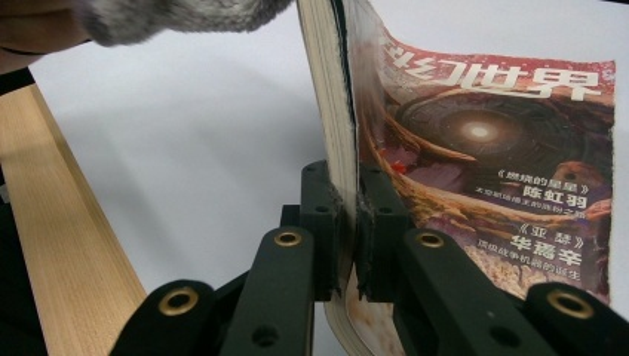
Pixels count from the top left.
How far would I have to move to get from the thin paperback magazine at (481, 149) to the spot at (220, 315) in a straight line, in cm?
17.7 centimetres
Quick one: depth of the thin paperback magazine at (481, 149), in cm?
18.8 centimetres
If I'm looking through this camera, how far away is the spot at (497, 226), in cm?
14.6 centimetres
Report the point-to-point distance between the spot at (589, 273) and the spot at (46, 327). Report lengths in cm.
22.9 centimetres
